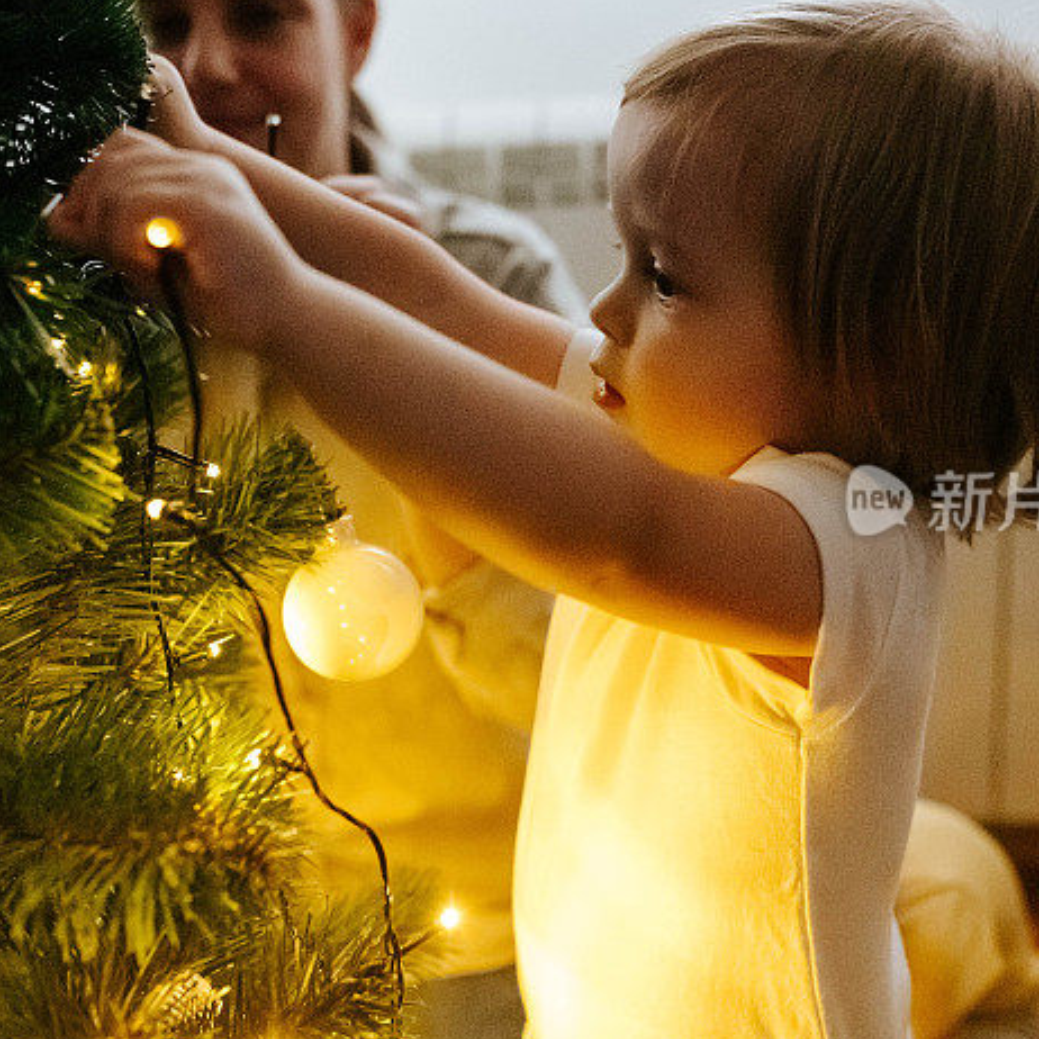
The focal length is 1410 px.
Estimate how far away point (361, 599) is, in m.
0.524
